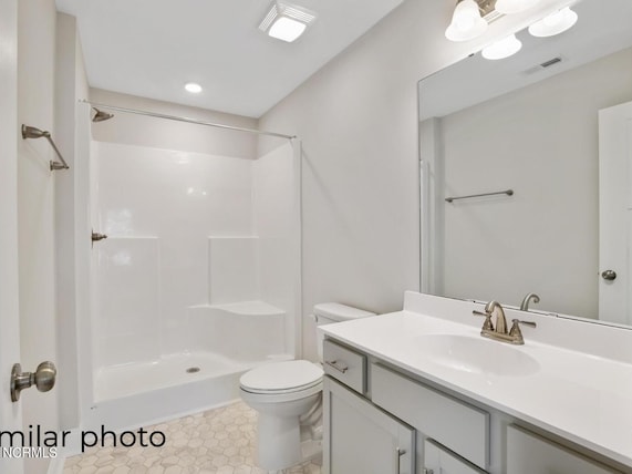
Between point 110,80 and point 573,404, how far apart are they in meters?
3.18

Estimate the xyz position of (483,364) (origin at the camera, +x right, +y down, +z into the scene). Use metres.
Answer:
(0.58, 0.44, 1.17)

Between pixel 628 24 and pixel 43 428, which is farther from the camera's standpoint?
pixel 43 428

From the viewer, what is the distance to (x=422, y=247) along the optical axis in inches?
63.0

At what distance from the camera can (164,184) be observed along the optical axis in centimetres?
296

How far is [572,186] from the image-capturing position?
1.10 m

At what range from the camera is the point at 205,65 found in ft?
7.56

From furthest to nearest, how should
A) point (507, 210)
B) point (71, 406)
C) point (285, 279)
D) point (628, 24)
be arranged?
point (285, 279)
point (71, 406)
point (507, 210)
point (628, 24)

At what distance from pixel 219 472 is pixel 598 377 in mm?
1692

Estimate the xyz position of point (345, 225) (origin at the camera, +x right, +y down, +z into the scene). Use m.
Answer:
(0.19, -0.07, 2.11)

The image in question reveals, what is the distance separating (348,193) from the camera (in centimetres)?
208

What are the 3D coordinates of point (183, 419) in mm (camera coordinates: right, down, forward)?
(-884, 1212, 2215)

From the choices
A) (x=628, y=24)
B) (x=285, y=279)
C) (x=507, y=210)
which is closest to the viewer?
(x=628, y=24)

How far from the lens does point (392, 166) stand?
176 cm

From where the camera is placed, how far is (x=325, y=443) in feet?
4.44

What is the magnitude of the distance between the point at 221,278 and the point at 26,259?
1961mm

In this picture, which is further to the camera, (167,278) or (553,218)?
(167,278)

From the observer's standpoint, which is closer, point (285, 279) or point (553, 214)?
point (553, 214)

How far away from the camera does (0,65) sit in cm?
60

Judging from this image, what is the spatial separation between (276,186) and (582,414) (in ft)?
8.40

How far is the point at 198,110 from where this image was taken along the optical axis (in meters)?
3.07

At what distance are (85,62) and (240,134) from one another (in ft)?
4.44

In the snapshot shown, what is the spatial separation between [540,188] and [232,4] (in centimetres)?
167
